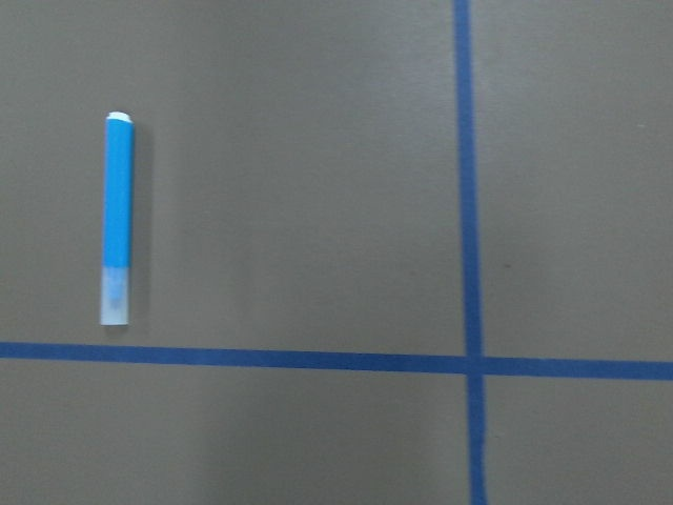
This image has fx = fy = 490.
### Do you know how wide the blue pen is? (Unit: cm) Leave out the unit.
1.7

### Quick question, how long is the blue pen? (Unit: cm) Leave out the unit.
13.5

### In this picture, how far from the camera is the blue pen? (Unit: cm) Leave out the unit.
30.8

